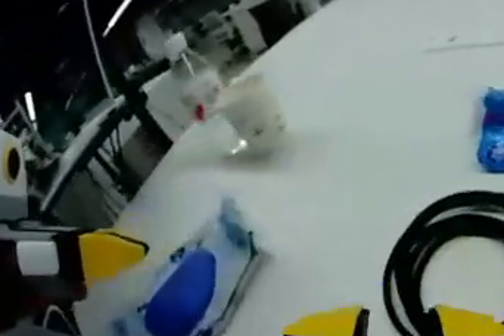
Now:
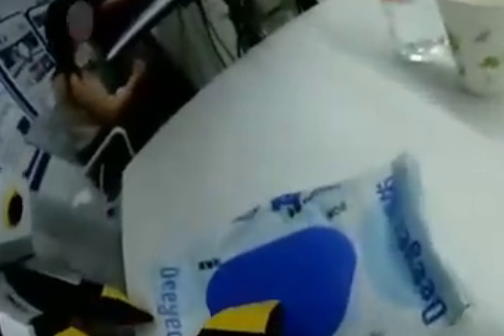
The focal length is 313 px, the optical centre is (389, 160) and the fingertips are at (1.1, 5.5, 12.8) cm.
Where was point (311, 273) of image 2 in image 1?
[193, 279]
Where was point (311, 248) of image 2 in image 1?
[192, 267]
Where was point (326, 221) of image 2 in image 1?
[197, 249]
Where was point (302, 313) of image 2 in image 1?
[193, 302]
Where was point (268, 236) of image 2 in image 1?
[169, 273]
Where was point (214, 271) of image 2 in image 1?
[146, 309]
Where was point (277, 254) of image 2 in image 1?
[176, 279]
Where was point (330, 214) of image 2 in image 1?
[198, 244]
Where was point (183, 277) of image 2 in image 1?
[128, 322]
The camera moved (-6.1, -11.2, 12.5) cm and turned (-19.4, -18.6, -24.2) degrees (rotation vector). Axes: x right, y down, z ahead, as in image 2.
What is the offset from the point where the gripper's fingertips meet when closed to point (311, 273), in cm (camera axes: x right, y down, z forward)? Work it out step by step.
Same point in image 1: (193, 279)
Lens distortion: large, but it mostly cancels out here
Corrected for the turn = (193, 279) rotated by (19.4, 18.6, 24.2) degrees = (310, 106)
Shift in y = 106 - 273 = -167 px
Pixels from centre = 106 - 160 = -54 px
Depth = (focal length × move down - pixels from centre × move ahead) / shift = (313 × (-11.2) - (-54) × 12.5) / (-167) = (-3505.6 - (-675)) / (-167) = -2830.6 / (-167) = 16.9 cm
Right of the camera ≈ -4.5 cm
Down from the camera ≈ 6.6 cm
Offset = (right, down, depth) - fingertips = (-4.5, 6.6, 16.9) - (1.1, 5.5, 12.8) = (-5.6, 1.1, 4.1) cm
Between the fingers? no
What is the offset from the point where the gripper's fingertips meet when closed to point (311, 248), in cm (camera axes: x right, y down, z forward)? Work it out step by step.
Same point in image 1: (192, 267)
Lens distortion: large, but it mostly cancels out here
Corrected for the turn = (192, 267) rotated by (19.4, 18.6, 24.2) degrees = (312, 96)
Shift in y = 96 - 248 = -152 px
Pixels from centre = 96 - 160 = -64 px
Depth = (focal length × move down - pixels from centre × move ahead) / shift = (313 × (-11.2) - (-64) × 12.5) / (-152) = (-3505.6 - (-800)) / (-152) = -2705.6 / (-152) = 17.8 cm
Right of the camera ≈ -4.7 cm
Down from the camera ≈ 5.3 cm
Offset = (right, down, depth) - fingertips = (-4.7, 5.3, 17.8) - (1.1, 5.5, 12.8) = (-5.8, -0.2, 5.0) cm
Between the fingers? no
